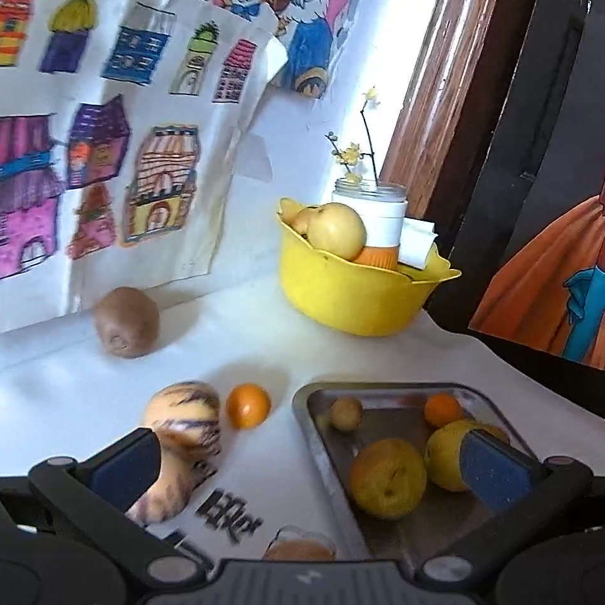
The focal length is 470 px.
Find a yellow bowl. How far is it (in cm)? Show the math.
Position in the image: (367, 301)
Edges: (279, 268), (428, 297)
Size in pixels = sqrt((428 - 279)^2 + (297 - 268)^2) = 152 px
True size: about 16.2 cm
Depth = focal length * true size / size in pixels = 470 * 16.2 / 152 = 50.1 cm
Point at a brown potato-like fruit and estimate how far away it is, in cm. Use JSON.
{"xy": [128, 321], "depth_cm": 34.6}
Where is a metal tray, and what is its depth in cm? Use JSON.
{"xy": [444, 516], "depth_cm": 30.9}
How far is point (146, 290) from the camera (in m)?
0.42
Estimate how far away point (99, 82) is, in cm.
26.1
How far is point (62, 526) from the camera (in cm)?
7.0
